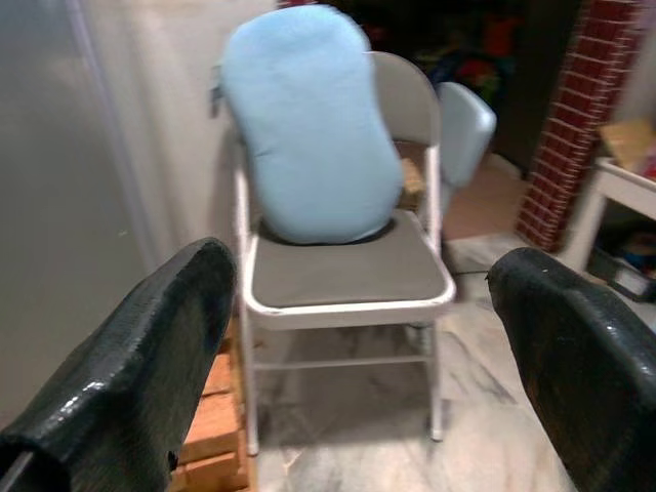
Work out whether the point at (x=362, y=181) or the point at (x=448, y=394) is the more distant one. Format: JSON Answer: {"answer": "point at (x=448, y=394)"}
Out of the point at (x=282, y=469) and the point at (x=155, y=295), which is closer in? Format: JSON Answer: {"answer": "point at (x=155, y=295)"}
How far off is the point at (x=347, y=248) from whoever took this picture? [m] No need to be exact. Format: JSON Answer: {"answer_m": 0.87}
So how far away from us is the point at (x=580, y=354) in this picture? [m] No need to be exact. Format: JSON Answer: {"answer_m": 0.07}
Check: the point at (x=404, y=208) nearer than 2 m to camera? Format: JSON Answer: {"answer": true}
